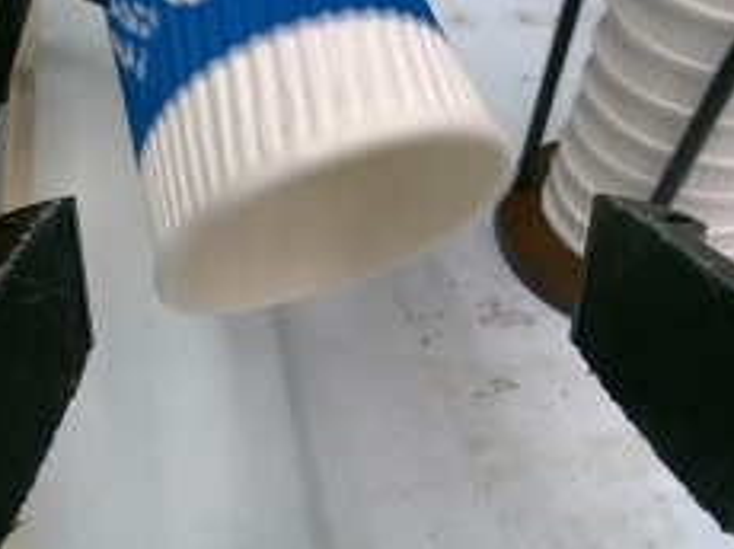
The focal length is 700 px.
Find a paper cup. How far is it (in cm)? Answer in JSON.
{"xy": [317, 138], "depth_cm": 9.7}
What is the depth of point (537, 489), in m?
0.214
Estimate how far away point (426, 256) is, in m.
0.279
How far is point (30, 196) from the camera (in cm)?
31.4
